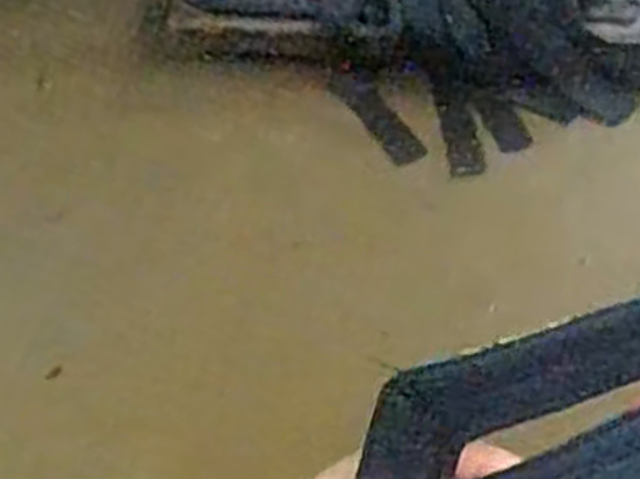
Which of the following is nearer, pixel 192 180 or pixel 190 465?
pixel 190 465

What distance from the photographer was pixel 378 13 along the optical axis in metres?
0.58

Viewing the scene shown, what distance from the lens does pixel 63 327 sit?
1.721ft

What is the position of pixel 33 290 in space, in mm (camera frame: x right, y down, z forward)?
(-130, 23, 539)

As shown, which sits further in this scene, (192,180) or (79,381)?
(192,180)

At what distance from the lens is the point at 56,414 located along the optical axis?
0.50 m

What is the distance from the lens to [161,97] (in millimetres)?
588

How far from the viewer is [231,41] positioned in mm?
593

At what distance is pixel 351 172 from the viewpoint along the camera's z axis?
1.855ft

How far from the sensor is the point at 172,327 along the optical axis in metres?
0.52

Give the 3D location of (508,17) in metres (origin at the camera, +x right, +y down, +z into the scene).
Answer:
(0.099, -0.117, 0.564)

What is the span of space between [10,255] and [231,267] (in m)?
0.10

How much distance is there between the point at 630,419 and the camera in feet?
0.97

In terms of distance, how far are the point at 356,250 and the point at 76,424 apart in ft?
0.49

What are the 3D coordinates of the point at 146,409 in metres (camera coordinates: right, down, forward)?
(-0.074, 0.074, 0.501)

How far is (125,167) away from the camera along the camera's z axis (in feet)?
1.87

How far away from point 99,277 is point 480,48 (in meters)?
0.22

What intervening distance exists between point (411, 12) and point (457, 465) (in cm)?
32.7

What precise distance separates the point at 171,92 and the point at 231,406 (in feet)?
0.59

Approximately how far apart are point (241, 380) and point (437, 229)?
122 millimetres
